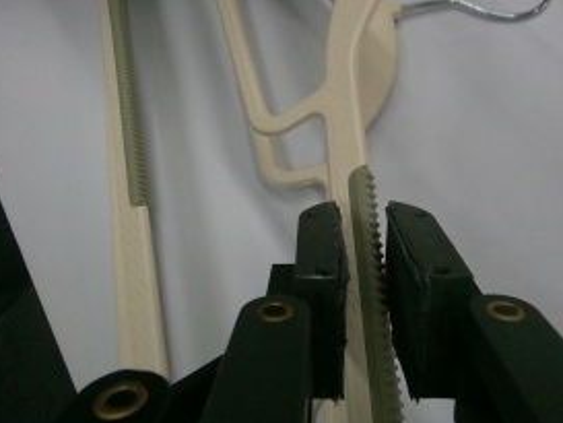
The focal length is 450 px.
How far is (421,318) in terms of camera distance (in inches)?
2.85

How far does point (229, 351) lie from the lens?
6.2 centimetres

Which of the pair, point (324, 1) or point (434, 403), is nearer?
point (434, 403)

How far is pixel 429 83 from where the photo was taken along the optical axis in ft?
0.608

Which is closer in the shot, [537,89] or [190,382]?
[190,382]

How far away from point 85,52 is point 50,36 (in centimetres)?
2.3

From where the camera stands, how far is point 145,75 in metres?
0.205

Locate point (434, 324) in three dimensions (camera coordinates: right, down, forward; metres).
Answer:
(0.025, 0.019, 0.072)

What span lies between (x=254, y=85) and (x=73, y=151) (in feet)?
0.261

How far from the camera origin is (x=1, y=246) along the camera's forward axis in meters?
0.267

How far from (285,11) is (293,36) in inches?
0.64

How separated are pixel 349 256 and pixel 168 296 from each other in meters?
0.087

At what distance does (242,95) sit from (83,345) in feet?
0.371

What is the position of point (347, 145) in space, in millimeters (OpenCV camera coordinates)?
(17, -16, 110)

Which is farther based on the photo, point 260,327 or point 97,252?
point 97,252

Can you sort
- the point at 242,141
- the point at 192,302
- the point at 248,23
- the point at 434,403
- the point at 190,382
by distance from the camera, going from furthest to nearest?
the point at 248,23 > the point at 242,141 > the point at 192,302 > the point at 434,403 > the point at 190,382

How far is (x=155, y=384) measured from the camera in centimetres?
6.0

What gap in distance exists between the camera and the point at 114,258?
0.169m

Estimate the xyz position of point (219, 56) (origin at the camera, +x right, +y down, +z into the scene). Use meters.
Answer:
(-0.027, -0.070, 0.205)

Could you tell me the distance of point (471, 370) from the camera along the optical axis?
67 mm

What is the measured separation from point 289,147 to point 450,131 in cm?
6.5

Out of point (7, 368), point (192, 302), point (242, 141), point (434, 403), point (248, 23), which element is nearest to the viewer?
point (434, 403)

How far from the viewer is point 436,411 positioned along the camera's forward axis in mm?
124
